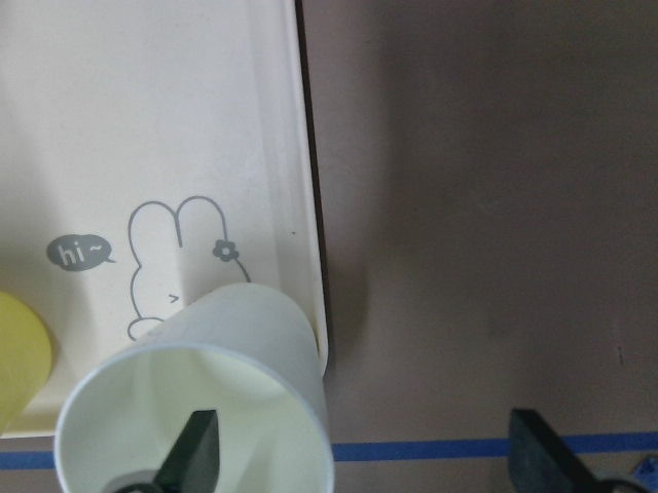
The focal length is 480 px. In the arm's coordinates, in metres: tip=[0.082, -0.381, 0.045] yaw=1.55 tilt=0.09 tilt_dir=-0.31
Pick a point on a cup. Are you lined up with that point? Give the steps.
Cup: pixel (236, 354)
Where the gripper would land: (363, 352)
Offset right in the image: about -0.035 m
Offset up in the image: about 0.037 m
Image right, in the arm's axes = (cos(yaw), sin(yaw)) = (cos(1.55), sin(1.55)) = (0.021, 1.000)
Image up, in the arm's axes = (-sin(yaw), cos(yaw)) = (-1.000, 0.021)
Move = offset right * image right + offset up * image up = -0.035 * (0.021, 1.000) + 0.037 * (-1.000, 0.021) = (-0.038, -0.034) m
Goal = tip + move = (0.082, -0.381) + (-0.038, -0.034) = (0.044, -0.415) m
Length of the move = sqrt((-0.038)^2 + (-0.034)^2) = 0.051 m
Lined up (within 0.02 m)? 0.051 >= 0.02, so no
